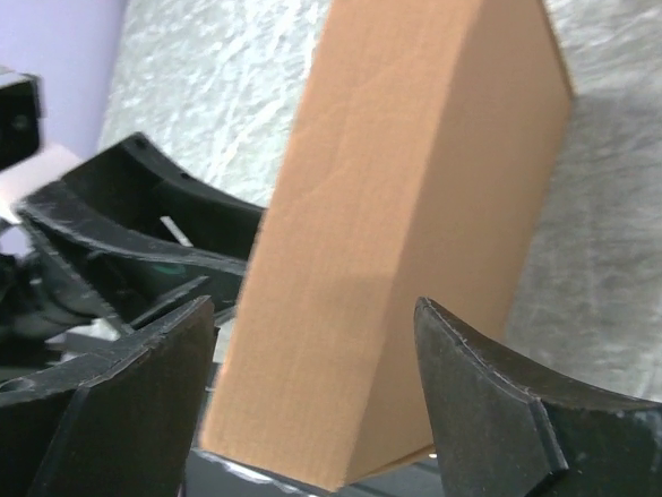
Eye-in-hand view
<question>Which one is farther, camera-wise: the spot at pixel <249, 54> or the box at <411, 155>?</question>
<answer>The spot at pixel <249, 54>.</answer>
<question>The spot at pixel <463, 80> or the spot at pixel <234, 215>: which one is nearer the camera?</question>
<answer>The spot at pixel <463, 80>.</answer>
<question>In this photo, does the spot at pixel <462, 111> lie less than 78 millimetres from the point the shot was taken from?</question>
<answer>No.</answer>
